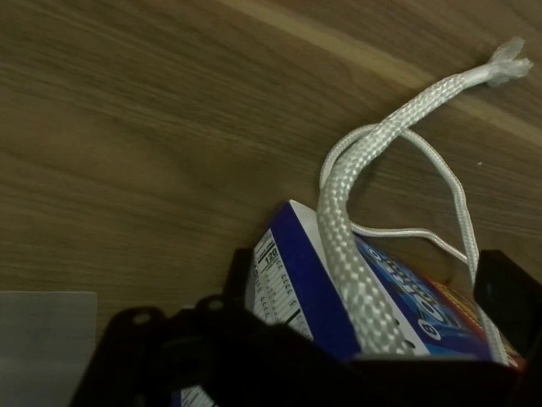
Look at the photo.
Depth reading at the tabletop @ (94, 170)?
~24.3 centimetres
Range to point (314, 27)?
~22.8 centimetres
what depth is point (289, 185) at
~27.8 centimetres
